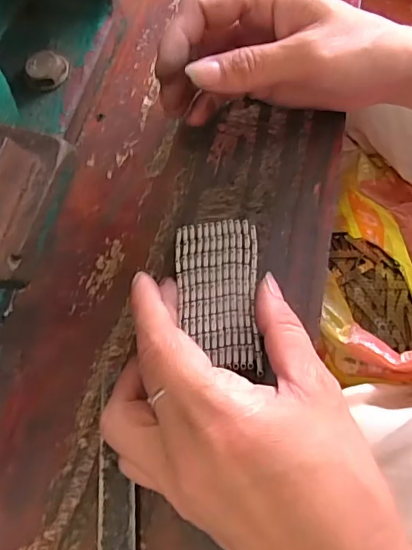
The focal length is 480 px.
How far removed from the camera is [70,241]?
260 mm

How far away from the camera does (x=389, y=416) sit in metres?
0.433

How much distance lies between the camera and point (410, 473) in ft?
1.200

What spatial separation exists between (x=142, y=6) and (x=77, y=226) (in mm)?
151

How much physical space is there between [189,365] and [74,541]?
102mm

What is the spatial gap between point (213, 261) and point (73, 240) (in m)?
0.077

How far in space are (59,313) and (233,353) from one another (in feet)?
0.293

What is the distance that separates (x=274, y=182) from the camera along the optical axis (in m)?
0.250

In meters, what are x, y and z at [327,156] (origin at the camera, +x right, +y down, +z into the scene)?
(0.066, -0.065, 0.247)

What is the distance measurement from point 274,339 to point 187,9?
0.500 feet

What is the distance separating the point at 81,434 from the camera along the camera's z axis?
242mm

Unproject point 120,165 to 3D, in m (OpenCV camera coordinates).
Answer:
(-0.047, -0.064, 0.266)

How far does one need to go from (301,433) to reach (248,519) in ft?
0.103

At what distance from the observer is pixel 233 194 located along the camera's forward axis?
9.96 inches

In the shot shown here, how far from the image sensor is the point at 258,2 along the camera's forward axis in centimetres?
19.8

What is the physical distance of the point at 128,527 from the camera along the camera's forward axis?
0.739 ft

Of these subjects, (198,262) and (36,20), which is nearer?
(198,262)

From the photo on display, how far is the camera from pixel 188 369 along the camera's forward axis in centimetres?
18.3

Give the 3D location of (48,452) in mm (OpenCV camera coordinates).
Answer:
(-67, 72, 244)
